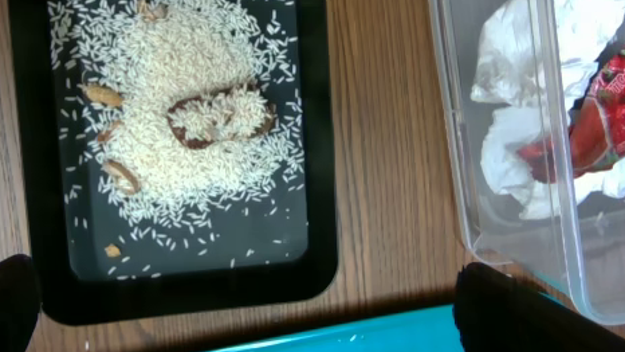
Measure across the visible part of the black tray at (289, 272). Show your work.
True span: about 20.8 cm
Opposite edges: (19, 105), (327, 84)
Apparent span = sqrt((327 - 19)^2 + (105 - 84)^2) = 309 px
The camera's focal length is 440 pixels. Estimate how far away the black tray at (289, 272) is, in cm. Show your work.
Depth = focal length * true span / apparent span = 440 * 20.8 / 309 = 29.6 cm
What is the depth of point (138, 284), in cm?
30.0
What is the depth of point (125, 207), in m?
0.297
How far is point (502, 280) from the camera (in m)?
0.082
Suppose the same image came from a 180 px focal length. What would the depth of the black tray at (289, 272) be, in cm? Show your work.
Depth = focal length * true span / apparent span = 180 * 20.8 / 309 = 12.1 cm
